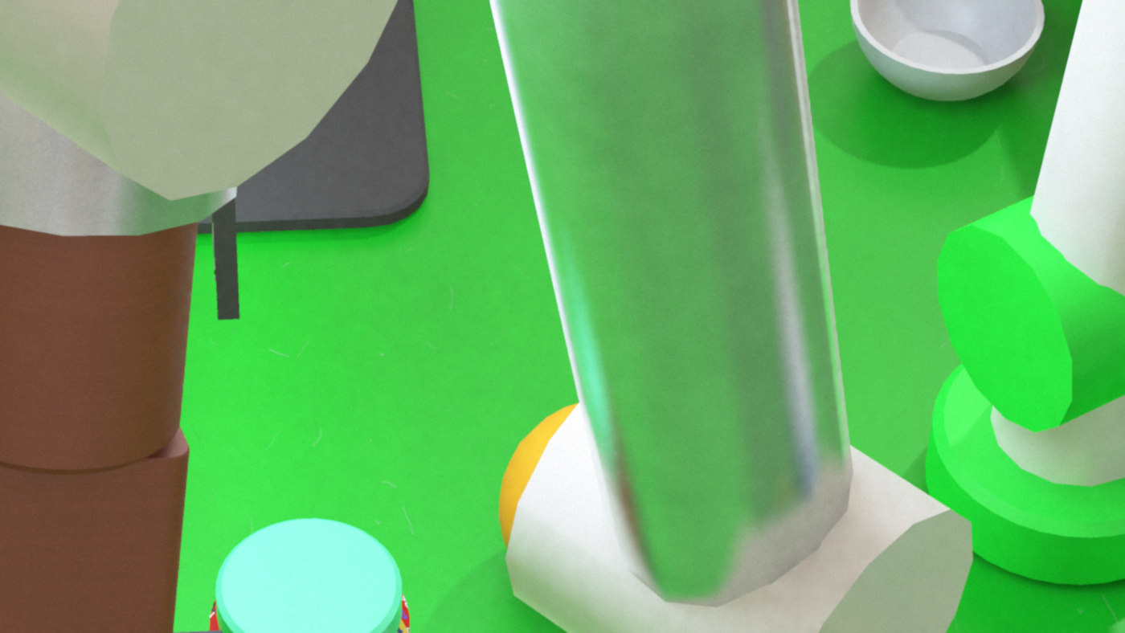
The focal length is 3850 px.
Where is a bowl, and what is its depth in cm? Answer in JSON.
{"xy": [947, 42], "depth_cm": 167.0}
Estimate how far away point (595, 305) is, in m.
1.07
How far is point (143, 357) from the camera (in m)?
0.90
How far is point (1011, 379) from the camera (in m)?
1.41
